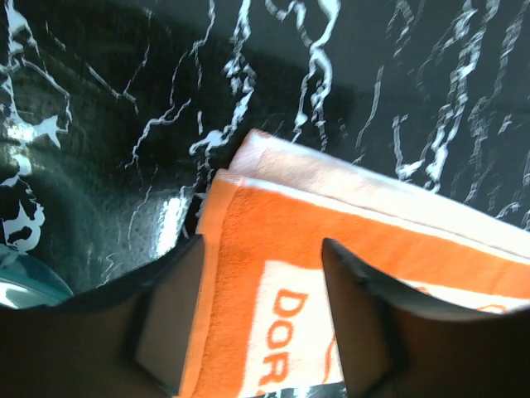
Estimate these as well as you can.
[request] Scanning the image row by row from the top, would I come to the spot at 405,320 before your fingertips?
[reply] No.
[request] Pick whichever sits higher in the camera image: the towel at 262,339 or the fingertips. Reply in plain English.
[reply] In the camera image, the fingertips appear higher than the towel at 262,339.
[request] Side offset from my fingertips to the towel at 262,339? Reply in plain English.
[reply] The lateral offset of the towel at 262,339 from the gripper fingertips is 0.001 m left.
